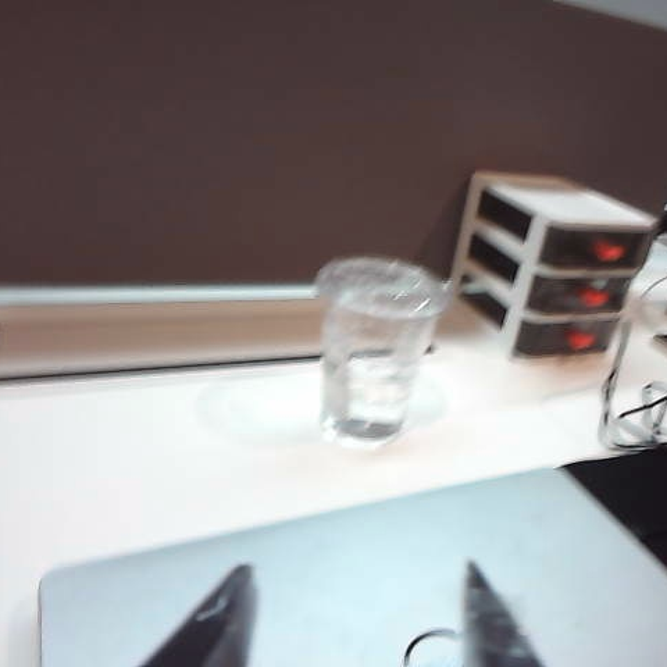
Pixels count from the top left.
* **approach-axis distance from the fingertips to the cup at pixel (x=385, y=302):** 31.1 cm
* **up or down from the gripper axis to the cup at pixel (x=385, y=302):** down
